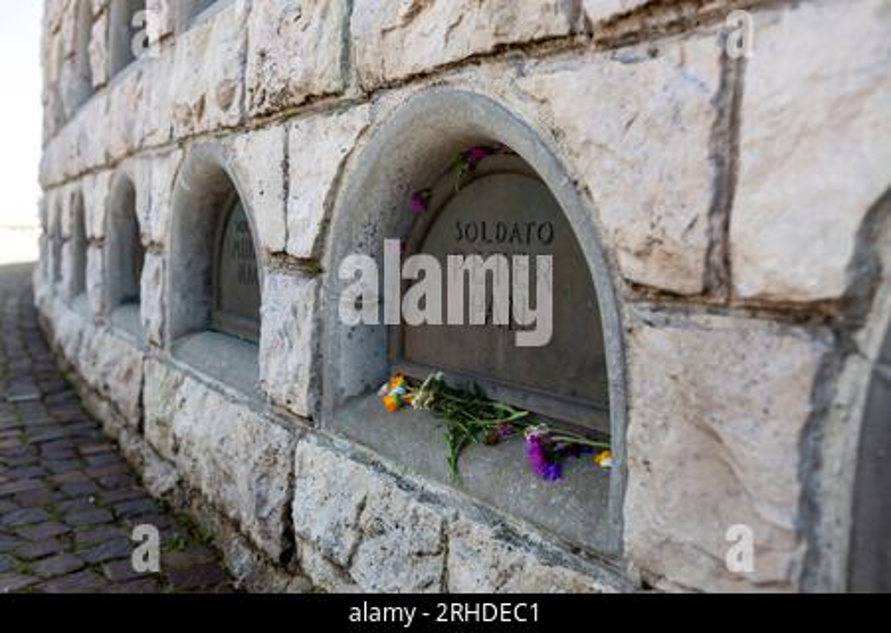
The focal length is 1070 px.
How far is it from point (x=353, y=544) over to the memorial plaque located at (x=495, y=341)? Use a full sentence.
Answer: The actual distance between point (x=353, y=544) and the memorial plaque located at (x=495, y=341) is close to 0.45 meters.
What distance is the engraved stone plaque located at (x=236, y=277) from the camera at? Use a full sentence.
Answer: As far as I can tell, the engraved stone plaque located at (x=236, y=277) is 2.77 meters from the camera.
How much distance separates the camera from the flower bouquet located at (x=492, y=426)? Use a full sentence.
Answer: Along the camera's viewing axis, the flower bouquet located at (x=492, y=426) is 1.78 meters out.
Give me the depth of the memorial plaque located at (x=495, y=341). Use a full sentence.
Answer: The depth at the memorial plaque located at (x=495, y=341) is 1.86 meters.
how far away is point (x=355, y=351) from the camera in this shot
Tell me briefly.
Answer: The picture puts point (x=355, y=351) at a depth of 2.03 meters.
